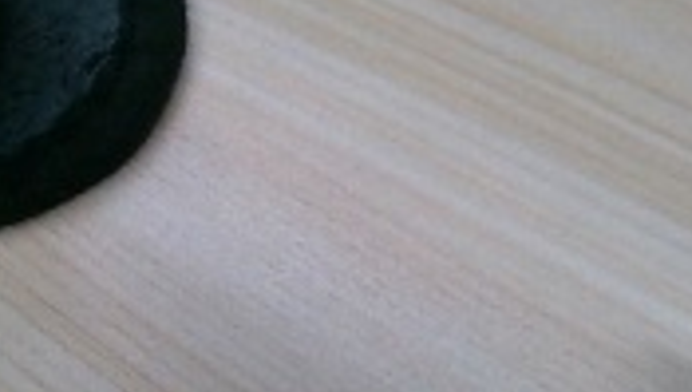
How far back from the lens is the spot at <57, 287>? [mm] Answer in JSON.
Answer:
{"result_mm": 106}
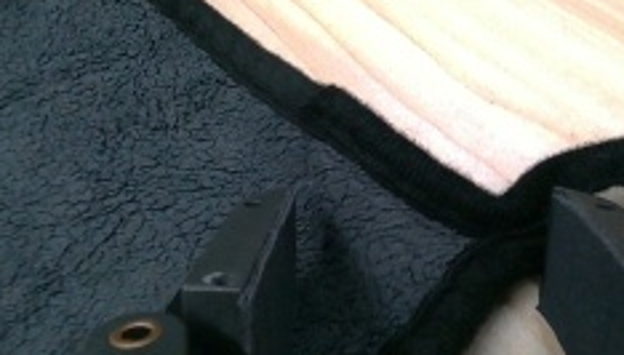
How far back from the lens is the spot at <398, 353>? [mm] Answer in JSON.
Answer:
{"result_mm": 86}
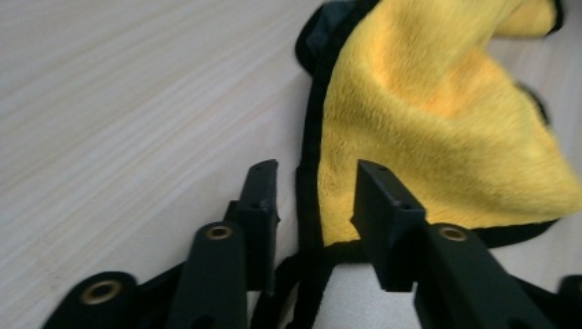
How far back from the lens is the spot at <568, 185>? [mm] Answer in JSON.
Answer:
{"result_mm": 145}
